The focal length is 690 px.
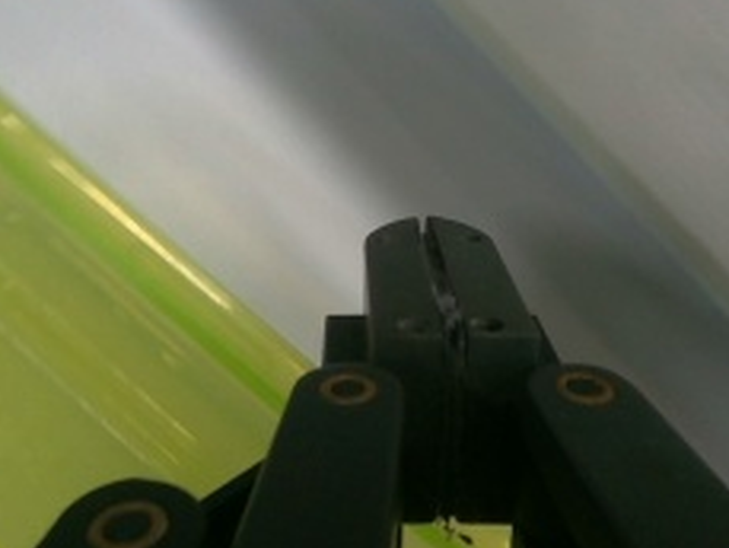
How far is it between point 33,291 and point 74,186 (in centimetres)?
2.6

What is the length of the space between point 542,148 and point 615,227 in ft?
0.08

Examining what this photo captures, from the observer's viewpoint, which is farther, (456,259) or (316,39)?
(316,39)

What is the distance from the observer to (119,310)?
0.14 meters

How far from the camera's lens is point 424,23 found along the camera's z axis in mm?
161

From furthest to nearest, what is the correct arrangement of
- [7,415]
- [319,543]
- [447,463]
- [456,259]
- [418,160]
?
1. [418,160]
2. [7,415]
3. [456,259]
4. [447,463]
5. [319,543]

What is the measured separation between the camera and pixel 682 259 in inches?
5.77

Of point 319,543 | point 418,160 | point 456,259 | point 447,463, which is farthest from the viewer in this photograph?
point 418,160

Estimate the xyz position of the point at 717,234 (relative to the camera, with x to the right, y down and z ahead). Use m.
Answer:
(0.072, -0.008, 0.141)

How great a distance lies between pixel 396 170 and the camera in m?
0.15

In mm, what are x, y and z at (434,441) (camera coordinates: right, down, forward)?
(8, 19, 81)

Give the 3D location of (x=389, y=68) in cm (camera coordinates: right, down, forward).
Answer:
(0.6, -4.8, 15.9)

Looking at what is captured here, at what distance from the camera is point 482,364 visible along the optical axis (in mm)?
80

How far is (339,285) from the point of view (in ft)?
0.50

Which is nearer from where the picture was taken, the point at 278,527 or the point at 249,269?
the point at 278,527

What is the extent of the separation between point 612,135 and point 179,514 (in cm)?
11.9

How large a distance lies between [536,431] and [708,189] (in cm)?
9.6

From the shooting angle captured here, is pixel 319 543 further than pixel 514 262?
No

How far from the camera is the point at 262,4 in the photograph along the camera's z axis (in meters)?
0.16

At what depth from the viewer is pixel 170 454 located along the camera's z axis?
0.13 m

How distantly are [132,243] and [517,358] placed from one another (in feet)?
0.33

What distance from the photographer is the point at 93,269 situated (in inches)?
5.64

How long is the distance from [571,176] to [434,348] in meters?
0.09
